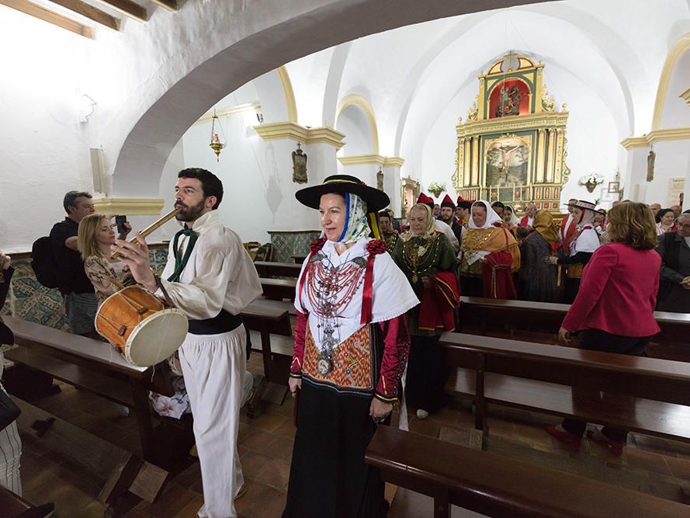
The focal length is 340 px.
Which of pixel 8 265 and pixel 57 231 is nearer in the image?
pixel 8 265

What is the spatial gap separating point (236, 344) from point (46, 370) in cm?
207

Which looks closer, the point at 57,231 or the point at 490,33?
the point at 57,231

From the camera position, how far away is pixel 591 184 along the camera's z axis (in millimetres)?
13735

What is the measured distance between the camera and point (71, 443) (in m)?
2.58

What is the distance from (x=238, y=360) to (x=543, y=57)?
1843 cm

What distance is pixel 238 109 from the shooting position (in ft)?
28.9

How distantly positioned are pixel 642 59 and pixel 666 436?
1054 cm

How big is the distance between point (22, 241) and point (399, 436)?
203 inches

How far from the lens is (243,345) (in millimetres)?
2091

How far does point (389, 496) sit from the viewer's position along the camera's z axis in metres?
2.17

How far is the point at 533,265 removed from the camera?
454 centimetres

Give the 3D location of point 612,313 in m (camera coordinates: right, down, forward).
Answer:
(1.86, 0.38, 2.26)

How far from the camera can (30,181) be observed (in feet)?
14.2

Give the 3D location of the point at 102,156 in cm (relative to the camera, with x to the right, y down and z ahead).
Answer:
(-318, -135, 457)

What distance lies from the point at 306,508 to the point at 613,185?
1612 cm

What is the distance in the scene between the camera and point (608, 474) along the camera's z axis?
2215mm

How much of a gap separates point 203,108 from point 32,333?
3161mm

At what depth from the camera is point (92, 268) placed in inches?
102

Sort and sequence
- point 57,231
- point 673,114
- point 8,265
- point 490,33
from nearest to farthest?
point 8,265
point 57,231
point 673,114
point 490,33

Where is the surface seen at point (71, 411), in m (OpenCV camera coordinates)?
(-2.55, 1.43, 3.26)

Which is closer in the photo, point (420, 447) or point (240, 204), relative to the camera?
point (420, 447)

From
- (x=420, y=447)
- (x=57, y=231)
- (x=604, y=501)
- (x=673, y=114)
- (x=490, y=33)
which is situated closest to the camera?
(x=604, y=501)
